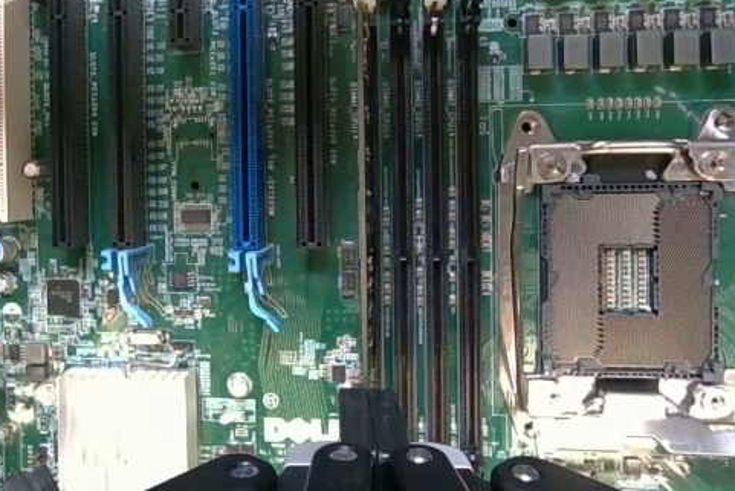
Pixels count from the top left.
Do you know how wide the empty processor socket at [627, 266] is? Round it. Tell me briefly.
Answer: Probably around 5 centimeters.
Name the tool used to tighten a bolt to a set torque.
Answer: A torque wrench
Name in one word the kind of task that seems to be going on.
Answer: Assembly
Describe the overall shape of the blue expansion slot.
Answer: Long, narrow rectangle
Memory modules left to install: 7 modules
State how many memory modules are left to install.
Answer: There are 7 modules left to install.
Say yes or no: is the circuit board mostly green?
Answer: Yes, mostly green
